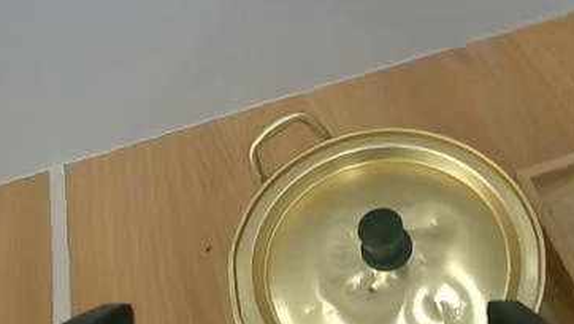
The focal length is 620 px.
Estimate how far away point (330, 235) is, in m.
0.34
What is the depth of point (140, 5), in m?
0.40
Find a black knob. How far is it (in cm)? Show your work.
Location: (386, 237)
Edge pixels: (385, 208), (385, 270)
Size in the image = 270 - 208 = 62 px
Physical size ≈ 3.4 cm
Depth = focal length · physical size / size in the image = 620 · 3.4 / 62 = 34.0 cm
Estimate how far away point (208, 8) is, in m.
0.42
